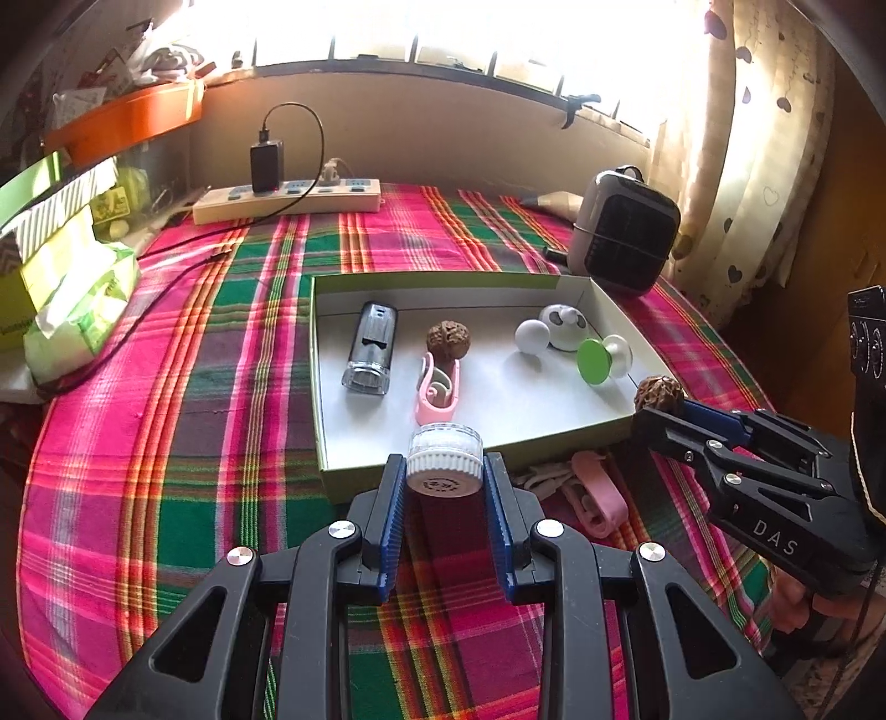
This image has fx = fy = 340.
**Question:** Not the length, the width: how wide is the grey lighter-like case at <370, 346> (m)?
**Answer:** Around 0.024 m

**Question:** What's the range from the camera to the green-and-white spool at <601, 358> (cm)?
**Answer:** Around 22.1 cm

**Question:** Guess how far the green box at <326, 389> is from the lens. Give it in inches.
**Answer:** Around 7.6 in

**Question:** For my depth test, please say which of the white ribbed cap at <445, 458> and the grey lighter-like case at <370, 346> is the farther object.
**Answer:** The grey lighter-like case

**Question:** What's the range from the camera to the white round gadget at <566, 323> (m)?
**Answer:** Around 0.253 m

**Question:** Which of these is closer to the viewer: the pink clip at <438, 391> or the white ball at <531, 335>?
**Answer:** The pink clip

